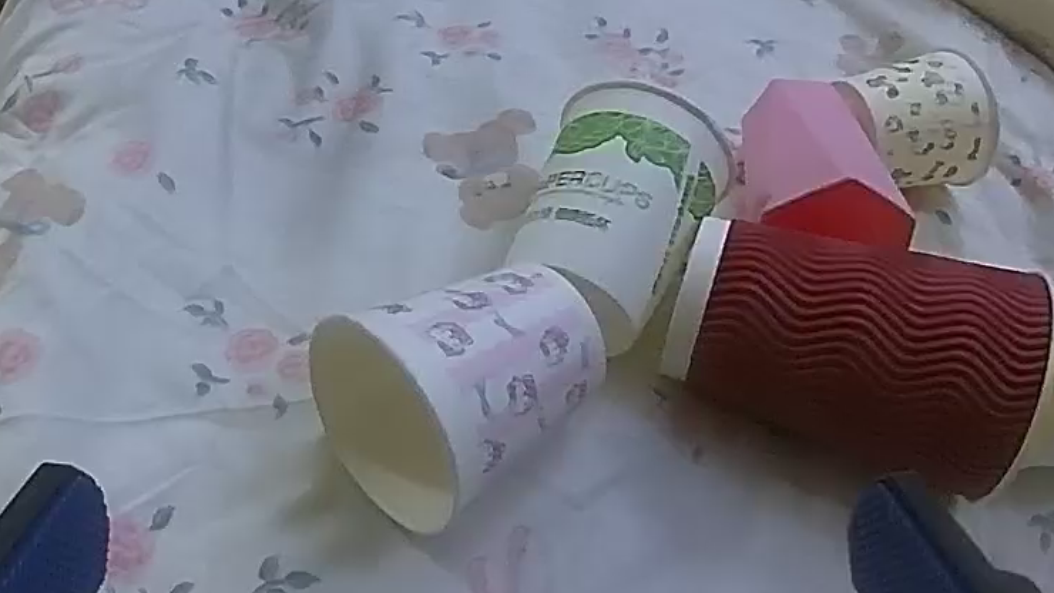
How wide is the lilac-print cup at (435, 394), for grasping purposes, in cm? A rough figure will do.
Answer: It measures about 6 cm.
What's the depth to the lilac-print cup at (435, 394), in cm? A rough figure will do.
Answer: Approximately 22 cm.
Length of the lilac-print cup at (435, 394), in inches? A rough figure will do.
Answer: I'd put the lilac-print cup at (435, 394) at 3 in.
